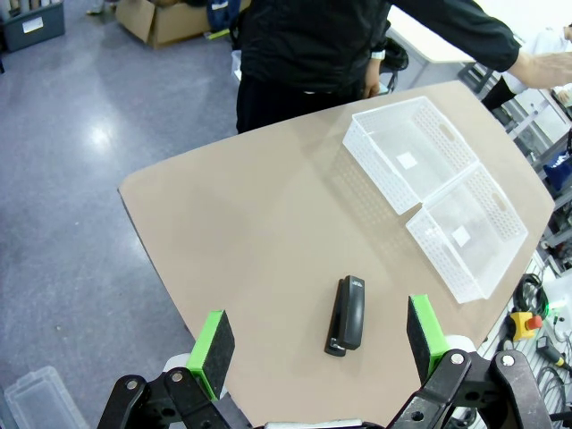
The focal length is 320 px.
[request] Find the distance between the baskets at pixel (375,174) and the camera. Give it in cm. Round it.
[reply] Approx. 61 cm.
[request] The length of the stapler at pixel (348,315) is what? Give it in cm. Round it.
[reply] Approx. 12 cm.
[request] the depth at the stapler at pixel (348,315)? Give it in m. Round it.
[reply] Approx. 0.43 m.
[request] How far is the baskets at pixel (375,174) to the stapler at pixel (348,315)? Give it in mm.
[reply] Approx. 299 mm.
